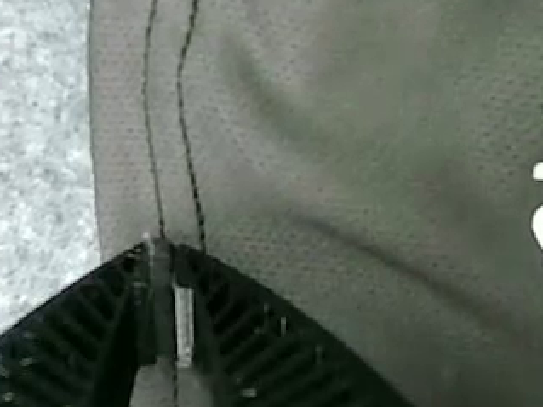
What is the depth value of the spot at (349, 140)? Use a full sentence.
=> The distance from the camera to the spot at (349, 140) is 140 millimetres.
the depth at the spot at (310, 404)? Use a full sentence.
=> The distance between the lens and the spot at (310, 404) is 94 millimetres.
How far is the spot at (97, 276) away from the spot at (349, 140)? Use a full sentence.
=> The distance from the spot at (97, 276) to the spot at (349, 140) is 51 millimetres.
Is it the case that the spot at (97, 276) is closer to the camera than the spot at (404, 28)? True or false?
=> true
